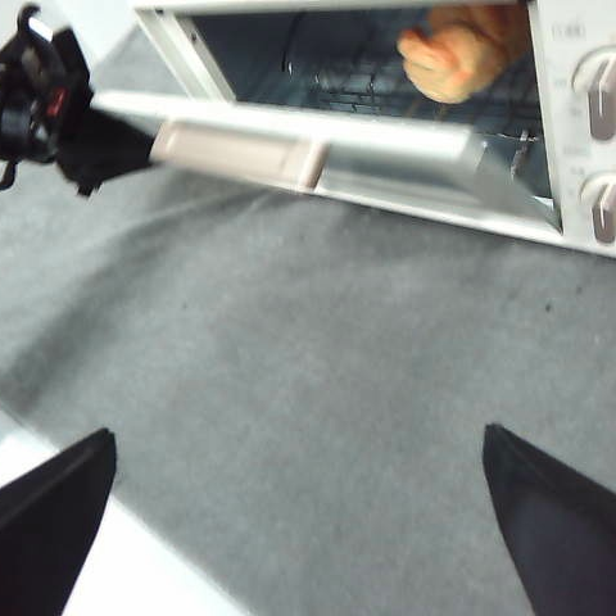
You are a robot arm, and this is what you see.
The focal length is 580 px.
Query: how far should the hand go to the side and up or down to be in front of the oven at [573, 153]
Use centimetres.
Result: 14.3 centimetres to the right, 3.7 centimetres up
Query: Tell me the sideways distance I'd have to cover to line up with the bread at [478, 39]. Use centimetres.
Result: 10.2 centimetres to the right
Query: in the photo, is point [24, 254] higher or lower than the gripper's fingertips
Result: higher
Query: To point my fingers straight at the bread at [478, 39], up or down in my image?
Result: up
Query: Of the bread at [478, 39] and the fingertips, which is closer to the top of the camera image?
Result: the bread at [478, 39]
